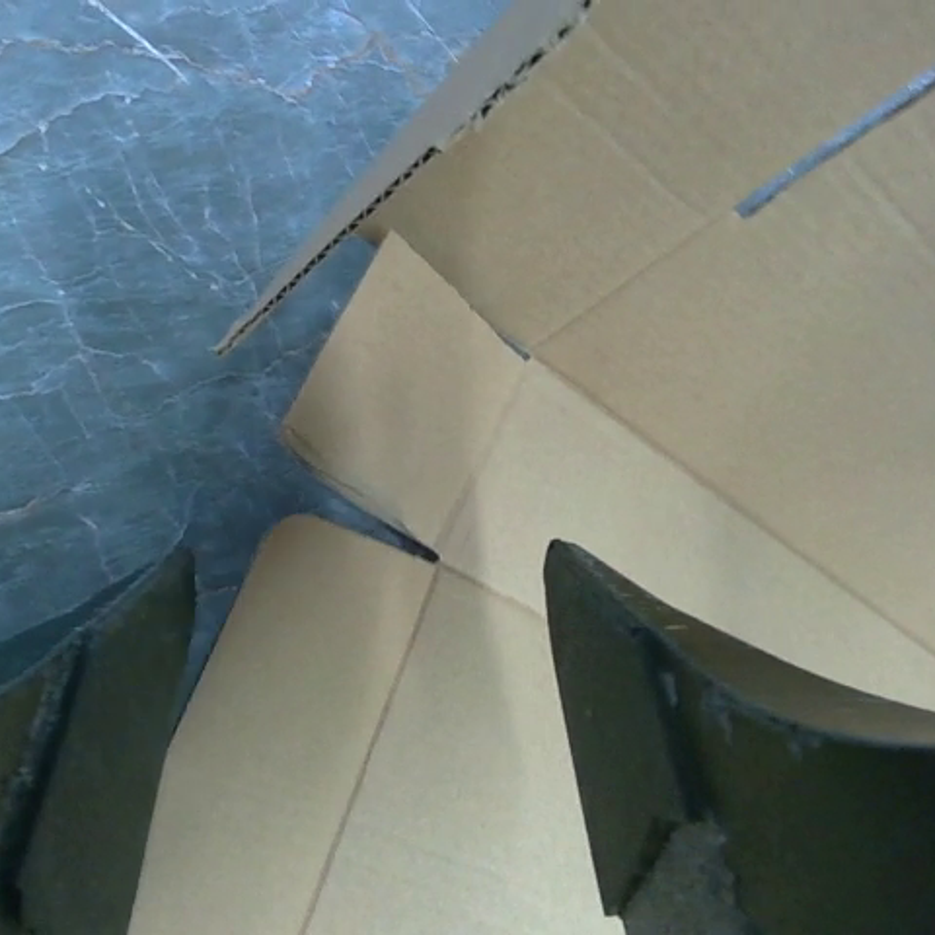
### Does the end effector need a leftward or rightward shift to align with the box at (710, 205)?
right

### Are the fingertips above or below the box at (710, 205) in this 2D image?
below

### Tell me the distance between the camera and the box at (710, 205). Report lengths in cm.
16.4

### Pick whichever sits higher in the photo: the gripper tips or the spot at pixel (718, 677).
the gripper tips

